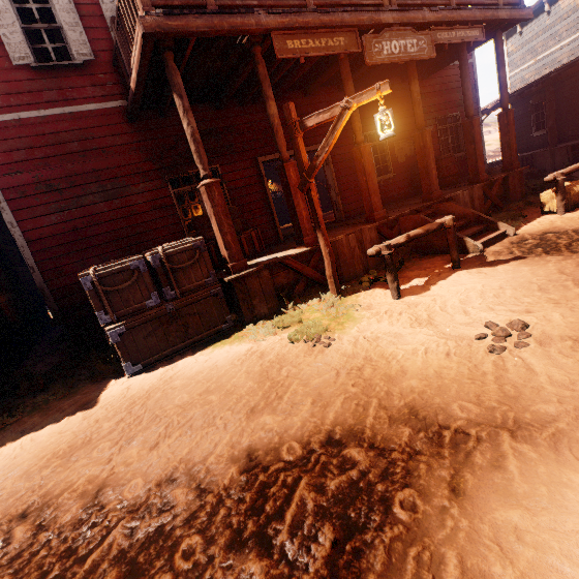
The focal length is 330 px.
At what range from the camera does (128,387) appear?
4.91 meters

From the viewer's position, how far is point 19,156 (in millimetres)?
6556

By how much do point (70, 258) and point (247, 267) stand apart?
410 cm

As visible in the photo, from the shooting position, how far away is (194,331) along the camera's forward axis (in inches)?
231

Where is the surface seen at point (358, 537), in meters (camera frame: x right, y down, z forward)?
(0.39, 1.41, 1.82)

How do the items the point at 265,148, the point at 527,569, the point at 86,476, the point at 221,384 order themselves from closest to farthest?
the point at 527,569
the point at 86,476
the point at 221,384
the point at 265,148

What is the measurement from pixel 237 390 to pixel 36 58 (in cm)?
797

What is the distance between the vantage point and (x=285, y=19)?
18.8 ft

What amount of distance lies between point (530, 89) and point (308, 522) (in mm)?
19168

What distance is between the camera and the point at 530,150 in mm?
18555

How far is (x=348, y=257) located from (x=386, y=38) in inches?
170

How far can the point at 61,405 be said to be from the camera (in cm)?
486

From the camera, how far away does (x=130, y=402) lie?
14.2 feet

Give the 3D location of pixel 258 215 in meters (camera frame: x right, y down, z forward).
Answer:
(-0.86, -2.02, 9.23)

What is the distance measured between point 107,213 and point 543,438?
8.22 metres

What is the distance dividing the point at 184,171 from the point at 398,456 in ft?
25.9

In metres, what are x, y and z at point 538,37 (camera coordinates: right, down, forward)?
(11.53, -11.66, 16.51)

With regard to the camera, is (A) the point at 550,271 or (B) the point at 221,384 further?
(A) the point at 550,271

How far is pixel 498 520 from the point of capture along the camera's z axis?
1724mm

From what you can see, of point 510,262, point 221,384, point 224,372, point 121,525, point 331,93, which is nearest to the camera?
point 121,525

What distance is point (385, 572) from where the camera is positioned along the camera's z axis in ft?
5.32

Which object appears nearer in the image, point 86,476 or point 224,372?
point 86,476

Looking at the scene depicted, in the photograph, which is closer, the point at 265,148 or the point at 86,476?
the point at 86,476
